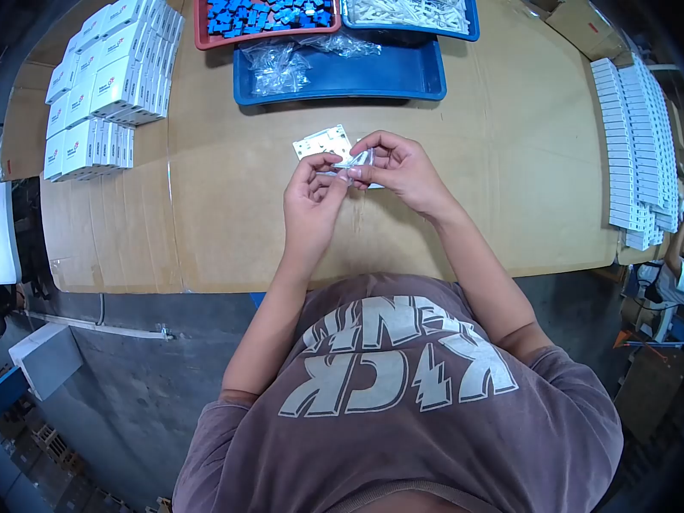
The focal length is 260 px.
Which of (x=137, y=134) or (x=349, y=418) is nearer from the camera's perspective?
(x=349, y=418)

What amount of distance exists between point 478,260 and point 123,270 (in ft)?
2.264

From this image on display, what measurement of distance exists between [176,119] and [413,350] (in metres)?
0.554

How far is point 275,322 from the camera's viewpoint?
34.6cm

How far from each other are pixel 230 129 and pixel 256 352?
0.379 metres

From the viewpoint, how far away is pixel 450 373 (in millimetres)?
225

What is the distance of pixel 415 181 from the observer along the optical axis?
1.002 feet

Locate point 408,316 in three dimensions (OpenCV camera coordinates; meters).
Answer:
(0.081, 0.071, 0.307)

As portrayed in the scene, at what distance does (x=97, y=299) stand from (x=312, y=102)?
6.173 feet

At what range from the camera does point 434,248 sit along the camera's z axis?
45.9cm

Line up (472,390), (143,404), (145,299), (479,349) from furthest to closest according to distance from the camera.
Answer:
(143,404) > (145,299) > (479,349) > (472,390)

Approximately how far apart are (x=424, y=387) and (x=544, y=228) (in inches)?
19.50

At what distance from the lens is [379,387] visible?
0.231m

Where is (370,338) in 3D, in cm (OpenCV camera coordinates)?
(3.4, 9.6, 29.9)

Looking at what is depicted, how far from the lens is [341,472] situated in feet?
0.506

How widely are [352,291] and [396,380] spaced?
0.165 m

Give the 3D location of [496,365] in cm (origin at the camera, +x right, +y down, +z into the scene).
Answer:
(15.9, 10.8, 21.8)

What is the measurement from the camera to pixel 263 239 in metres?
0.451

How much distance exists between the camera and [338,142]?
40.9cm

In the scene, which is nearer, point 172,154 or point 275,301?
point 275,301

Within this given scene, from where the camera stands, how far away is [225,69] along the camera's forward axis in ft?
1.206

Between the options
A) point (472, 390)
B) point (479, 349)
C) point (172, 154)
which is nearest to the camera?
point (472, 390)

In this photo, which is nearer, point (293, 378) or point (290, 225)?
point (293, 378)
